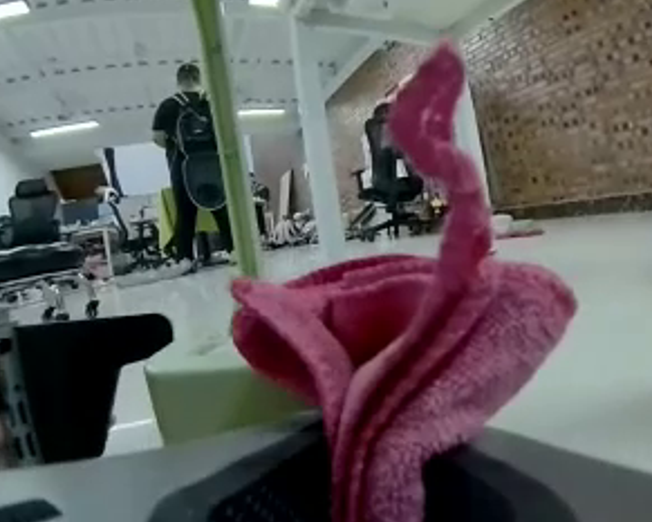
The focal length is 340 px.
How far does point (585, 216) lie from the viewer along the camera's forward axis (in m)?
1.916

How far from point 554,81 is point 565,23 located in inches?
17.32

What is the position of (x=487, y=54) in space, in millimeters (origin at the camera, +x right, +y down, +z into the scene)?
(1361, -1788, 2414)

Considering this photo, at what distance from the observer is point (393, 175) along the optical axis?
2.644 m

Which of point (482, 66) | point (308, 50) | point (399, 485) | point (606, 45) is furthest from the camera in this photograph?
point (482, 66)

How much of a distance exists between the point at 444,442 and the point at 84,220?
6.258 meters

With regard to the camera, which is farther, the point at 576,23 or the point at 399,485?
the point at 576,23

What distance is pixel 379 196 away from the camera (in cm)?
275.3

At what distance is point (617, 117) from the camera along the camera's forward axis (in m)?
1.592

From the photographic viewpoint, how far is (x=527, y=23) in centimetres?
198.3

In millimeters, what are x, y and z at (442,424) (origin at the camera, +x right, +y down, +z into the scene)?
(23, 34, 63)

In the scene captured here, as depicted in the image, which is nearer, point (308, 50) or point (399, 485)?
point (399, 485)

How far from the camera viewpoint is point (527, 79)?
7.007 feet

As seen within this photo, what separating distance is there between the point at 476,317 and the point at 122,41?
200.39 inches

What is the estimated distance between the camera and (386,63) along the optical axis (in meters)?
3.767

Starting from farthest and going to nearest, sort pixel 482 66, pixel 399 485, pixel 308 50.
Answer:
pixel 482 66 → pixel 308 50 → pixel 399 485

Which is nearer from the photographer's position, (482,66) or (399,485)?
(399,485)

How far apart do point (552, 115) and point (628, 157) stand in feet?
2.188

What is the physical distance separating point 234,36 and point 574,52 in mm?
3972

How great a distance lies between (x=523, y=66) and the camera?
2140mm

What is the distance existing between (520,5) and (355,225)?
115.11 inches

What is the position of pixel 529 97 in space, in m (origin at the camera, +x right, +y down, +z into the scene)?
(1.561, -1.273, 2.163)

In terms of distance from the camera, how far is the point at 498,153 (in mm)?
2567
